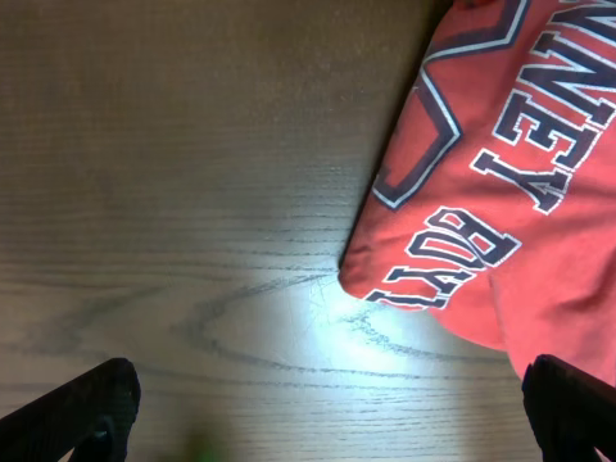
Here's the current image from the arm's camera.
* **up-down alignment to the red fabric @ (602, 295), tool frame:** down: 5 cm
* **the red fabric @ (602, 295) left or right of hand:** right
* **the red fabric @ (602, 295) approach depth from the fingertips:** 10 cm
